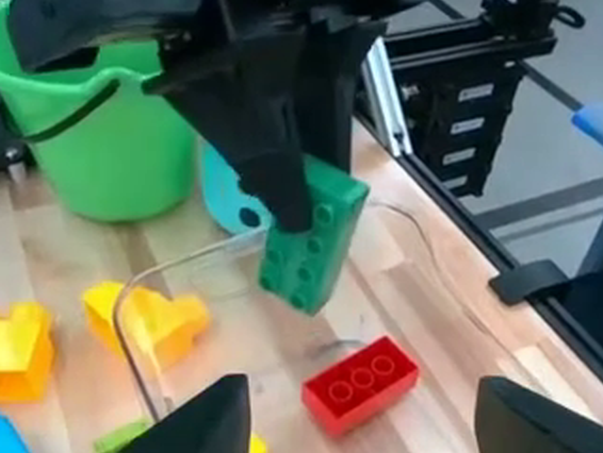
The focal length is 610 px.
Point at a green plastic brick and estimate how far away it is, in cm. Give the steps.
Pixel: (304, 255)
Opposite edges: (282, 299), (345, 174)
Span in the image = sqrt((345 - 282)^2 + (299 - 174)^2) = 140 px
Real span ≈ 6.1 cm
Distance from the camera = focal length * real span / span in the image = 610 * 6.1 / 140 = 26.6 cm
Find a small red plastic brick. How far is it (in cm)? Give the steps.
Pixel: (358, 387)
Opposite edges: (313, 414), (409, 358)
Span in the image = sqrt((409 - 313)^2 + (414 - 358)^2) = 111 px
Real span ≈ 6.8 cm
Distance from the camera = focal length * real span / span in the image = 610 * 6.8 / 111 = 37.4 cm
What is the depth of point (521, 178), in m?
1.969
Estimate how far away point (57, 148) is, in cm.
40.6
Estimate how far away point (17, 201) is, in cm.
48.9
